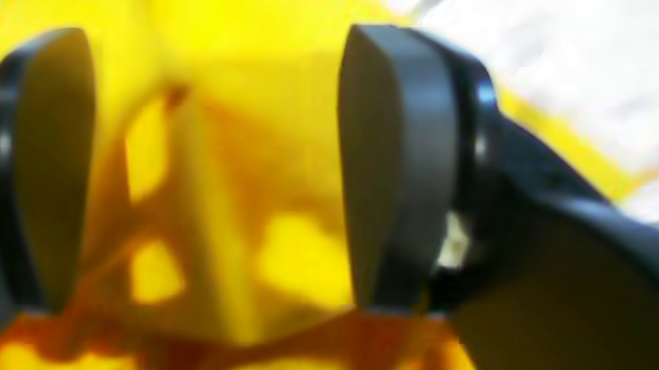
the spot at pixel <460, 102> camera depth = 3.4 in.
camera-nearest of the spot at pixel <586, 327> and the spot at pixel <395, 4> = The spot at pixel <586, 327>.
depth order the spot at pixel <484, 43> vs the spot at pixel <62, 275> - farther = The spot at pixel <484, 43>.
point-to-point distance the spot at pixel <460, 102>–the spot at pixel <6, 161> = 2.3 in.
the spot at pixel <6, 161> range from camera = 3.2 in.
